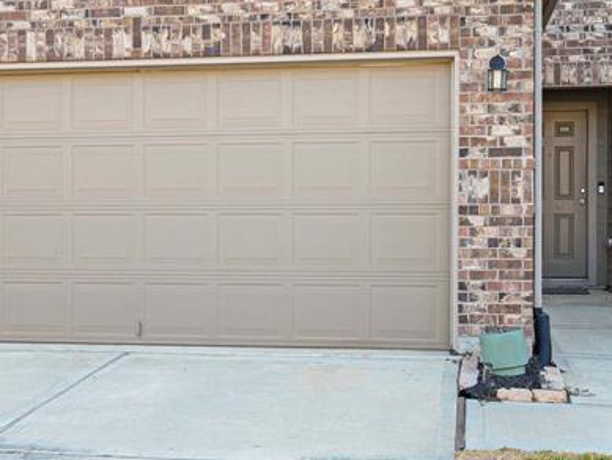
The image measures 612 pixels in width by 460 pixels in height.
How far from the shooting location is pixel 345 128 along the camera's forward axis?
6673 millimetres

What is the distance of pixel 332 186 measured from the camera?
6.71m

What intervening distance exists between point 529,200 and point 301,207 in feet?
5.66

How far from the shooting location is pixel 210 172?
689 cm

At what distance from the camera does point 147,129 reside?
22.9ft

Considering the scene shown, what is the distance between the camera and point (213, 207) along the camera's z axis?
6.91m

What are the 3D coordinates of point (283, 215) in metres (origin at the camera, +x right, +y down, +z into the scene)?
(-0.16, -0.12, 6.80)

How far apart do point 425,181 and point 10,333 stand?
11.7 ft

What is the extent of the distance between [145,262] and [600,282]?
5.46 m

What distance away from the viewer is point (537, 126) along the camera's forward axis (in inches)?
255

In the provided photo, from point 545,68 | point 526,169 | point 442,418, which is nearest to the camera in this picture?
point 442,418

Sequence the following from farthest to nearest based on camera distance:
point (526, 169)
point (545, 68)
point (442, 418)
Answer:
point (545, 68)
point (526, 169)
point (442, 418)

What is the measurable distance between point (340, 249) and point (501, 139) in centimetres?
148

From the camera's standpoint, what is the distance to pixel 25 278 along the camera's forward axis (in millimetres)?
7214

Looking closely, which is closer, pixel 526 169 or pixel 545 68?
pixel 526 169

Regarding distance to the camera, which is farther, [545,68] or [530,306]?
[545,68]

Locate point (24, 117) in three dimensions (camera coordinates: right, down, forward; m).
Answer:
(-2.25, -0.91, 7.14)

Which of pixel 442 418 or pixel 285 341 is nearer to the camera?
pixel 442 418

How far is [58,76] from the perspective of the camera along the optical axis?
279 inches

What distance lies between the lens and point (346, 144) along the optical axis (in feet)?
21.9

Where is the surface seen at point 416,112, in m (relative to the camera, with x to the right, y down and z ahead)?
(0.84, -0.89, 6.54)

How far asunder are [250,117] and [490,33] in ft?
6.33

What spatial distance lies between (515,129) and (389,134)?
0.96 m
